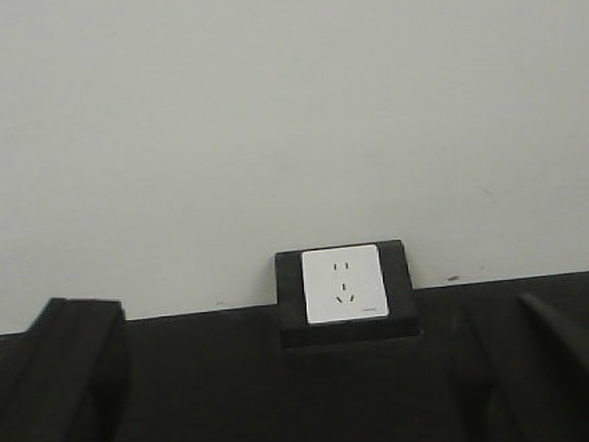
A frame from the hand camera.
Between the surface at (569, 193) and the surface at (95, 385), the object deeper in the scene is the surface at (569, 193).
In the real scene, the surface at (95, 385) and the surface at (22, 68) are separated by 65.3 cm, point to point.
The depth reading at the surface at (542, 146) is 72.0 cm.
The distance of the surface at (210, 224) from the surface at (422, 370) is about 27.6 cm.
